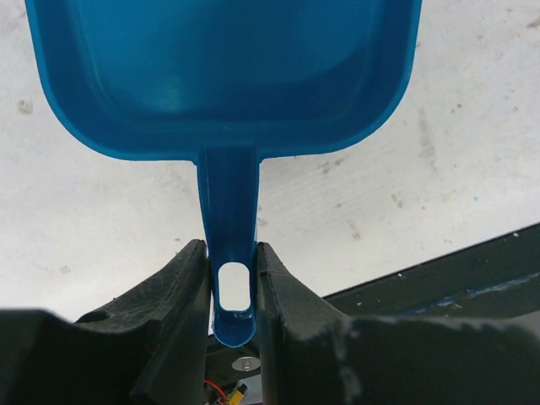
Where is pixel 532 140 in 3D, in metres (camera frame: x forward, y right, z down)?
(0.223, 0.153, -0.036)

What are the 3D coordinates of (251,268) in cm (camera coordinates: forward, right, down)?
(13.0, -0.7, 2.4)

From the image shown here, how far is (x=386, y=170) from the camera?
22.5 centimetres

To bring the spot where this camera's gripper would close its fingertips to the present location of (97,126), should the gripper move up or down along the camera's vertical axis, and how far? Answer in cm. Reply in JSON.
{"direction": "up", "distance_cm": 4.5}

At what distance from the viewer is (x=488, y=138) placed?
0.218 metres

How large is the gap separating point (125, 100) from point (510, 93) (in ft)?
0.631

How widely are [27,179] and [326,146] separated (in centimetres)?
17.2

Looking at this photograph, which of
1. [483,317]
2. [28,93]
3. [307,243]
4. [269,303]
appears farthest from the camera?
[483,317]

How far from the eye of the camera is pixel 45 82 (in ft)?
0.352

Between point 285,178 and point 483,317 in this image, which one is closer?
point 285,178

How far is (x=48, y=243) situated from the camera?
0.232 m

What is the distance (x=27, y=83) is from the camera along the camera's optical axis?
16.2cm

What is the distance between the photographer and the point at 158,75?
128 millimetres

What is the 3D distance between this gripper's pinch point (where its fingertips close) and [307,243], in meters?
0.121

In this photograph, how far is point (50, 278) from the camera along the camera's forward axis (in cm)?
25.5

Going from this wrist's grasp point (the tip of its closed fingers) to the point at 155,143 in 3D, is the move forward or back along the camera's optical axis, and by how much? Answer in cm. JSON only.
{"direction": "back", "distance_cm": 2.5}

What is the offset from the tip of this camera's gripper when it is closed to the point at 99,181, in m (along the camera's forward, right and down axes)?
(0.056, -0.082, -0.031)

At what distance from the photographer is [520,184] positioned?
24.7 cm

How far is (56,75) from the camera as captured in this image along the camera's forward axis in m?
0.111

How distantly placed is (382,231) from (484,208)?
0.229ft

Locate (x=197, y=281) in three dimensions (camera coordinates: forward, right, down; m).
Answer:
(0.110, -0.022, 0.024)

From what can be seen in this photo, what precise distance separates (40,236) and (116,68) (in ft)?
0.510

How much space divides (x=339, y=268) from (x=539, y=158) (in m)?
0.146

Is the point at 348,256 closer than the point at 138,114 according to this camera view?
No

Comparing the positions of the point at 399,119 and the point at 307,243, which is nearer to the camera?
the point at 399,119

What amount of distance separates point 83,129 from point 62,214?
0.125 metres

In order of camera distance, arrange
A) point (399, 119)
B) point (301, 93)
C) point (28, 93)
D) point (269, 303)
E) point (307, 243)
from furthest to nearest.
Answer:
point (307, 243)
point (399, 119)
point (28, 93)
point (301, 93)
point (269, 303)
